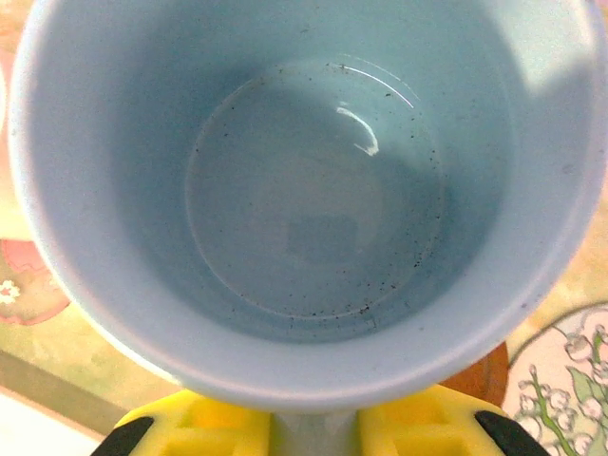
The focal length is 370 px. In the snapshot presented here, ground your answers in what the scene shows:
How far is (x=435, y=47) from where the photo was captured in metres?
0.093

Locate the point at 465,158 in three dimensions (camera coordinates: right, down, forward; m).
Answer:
(0.044, -0.019, 0.102)

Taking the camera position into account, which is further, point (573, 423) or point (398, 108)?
point (573, 423)

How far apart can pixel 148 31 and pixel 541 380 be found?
0.797 feet

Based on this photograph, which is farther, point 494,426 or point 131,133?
point 131,133

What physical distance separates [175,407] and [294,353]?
0.025 metres

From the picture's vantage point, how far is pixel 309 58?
0.122 meters

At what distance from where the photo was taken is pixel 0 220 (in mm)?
212

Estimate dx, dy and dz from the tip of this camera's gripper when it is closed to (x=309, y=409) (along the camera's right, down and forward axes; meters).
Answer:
(-0.001, -0.012, -0.042)

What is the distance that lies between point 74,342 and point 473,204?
0.717 feet

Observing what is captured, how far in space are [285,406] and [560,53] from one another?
7.3 centimetres

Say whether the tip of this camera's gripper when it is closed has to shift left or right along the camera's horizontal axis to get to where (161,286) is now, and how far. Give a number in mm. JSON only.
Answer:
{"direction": "left", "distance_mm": 31}

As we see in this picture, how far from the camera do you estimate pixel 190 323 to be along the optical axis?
6.5 centimetres

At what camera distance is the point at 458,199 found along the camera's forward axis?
0.349 ft

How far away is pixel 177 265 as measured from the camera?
0.097 metres

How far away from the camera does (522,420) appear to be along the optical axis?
0.201 m

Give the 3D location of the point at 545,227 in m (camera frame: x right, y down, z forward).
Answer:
(0.039, 0.000, 0.061)

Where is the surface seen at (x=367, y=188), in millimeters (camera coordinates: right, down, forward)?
(21, -14, 131)

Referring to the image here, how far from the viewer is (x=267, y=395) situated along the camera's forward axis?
5.2cm

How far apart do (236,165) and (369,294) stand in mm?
64

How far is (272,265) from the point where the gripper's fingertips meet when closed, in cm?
4.7

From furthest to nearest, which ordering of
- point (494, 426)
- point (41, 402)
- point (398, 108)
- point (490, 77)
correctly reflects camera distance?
1. point (41, 402)
2. point (398, 108)
3. point (490, 77)
4. point (494, 426)

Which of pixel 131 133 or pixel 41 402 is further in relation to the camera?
pixel 41 402

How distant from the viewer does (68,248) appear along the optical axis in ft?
0.183

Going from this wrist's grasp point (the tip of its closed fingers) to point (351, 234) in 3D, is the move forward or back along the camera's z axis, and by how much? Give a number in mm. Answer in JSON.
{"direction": "forward", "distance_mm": 38}

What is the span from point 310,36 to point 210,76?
33 millimetres

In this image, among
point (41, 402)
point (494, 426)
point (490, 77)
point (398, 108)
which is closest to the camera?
point (494, 426)
